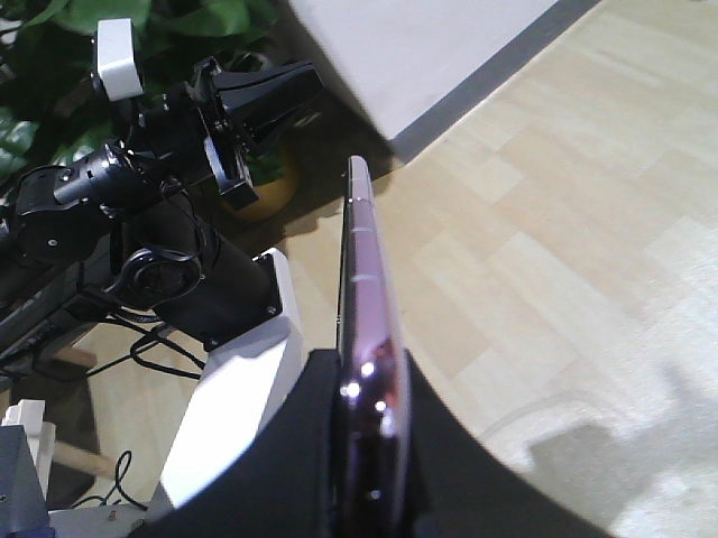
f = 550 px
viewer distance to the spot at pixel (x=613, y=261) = 1237 millimeters
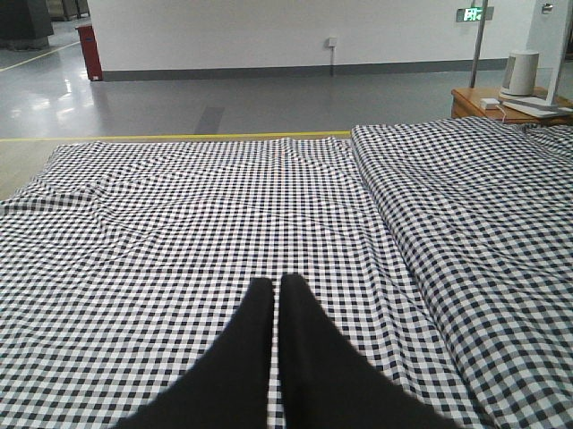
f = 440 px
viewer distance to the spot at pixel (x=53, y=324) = 756 millimeters
